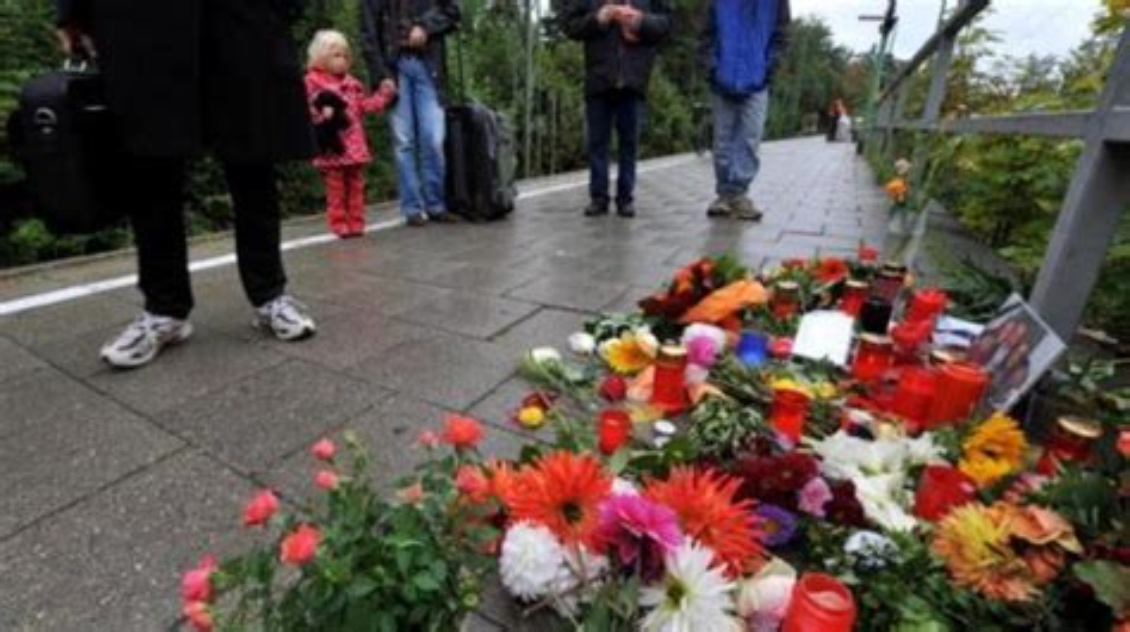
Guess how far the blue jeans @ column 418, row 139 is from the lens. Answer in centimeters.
Close to 396 cm.
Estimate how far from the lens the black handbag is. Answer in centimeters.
About 174 cm.
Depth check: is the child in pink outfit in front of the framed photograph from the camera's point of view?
no
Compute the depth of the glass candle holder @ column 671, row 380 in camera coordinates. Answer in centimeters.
Approximately 167 cm.
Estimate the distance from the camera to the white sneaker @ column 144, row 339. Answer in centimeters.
About 192 cm from the camera.
